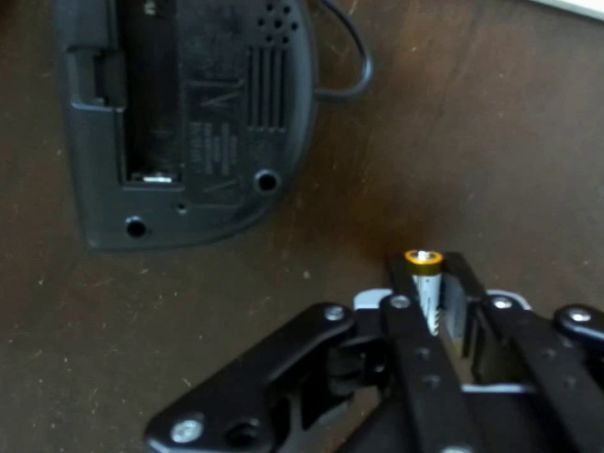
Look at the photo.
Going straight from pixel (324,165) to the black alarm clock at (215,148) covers 5 cm.
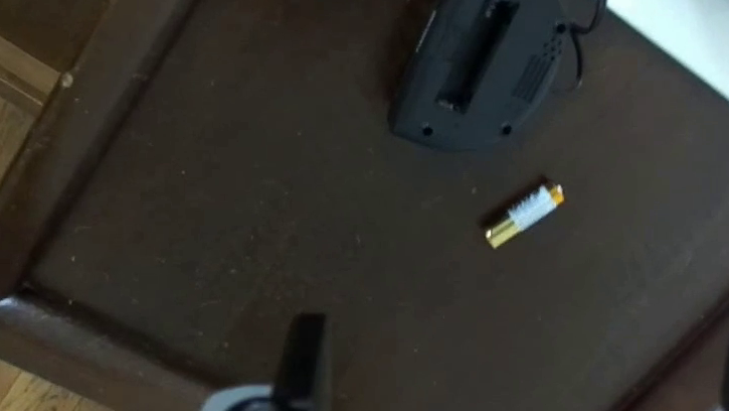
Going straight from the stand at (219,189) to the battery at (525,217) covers 17 cm.
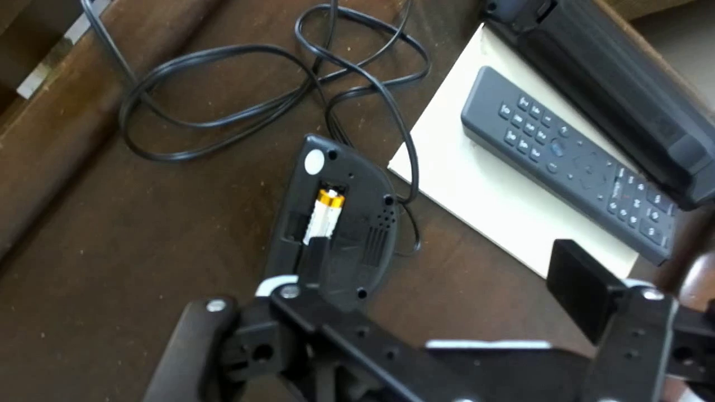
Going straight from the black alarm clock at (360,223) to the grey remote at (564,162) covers 13 cm.
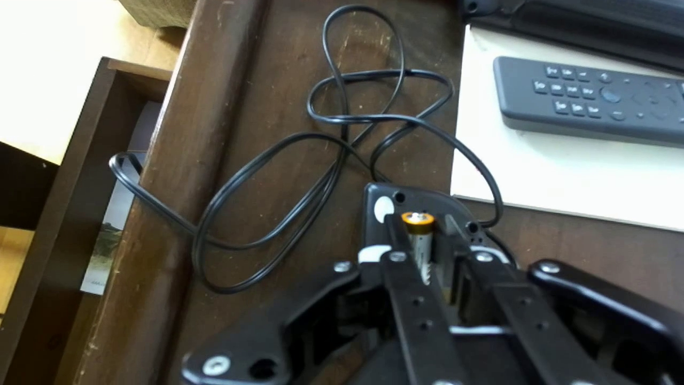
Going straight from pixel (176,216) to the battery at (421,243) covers 12 cm.
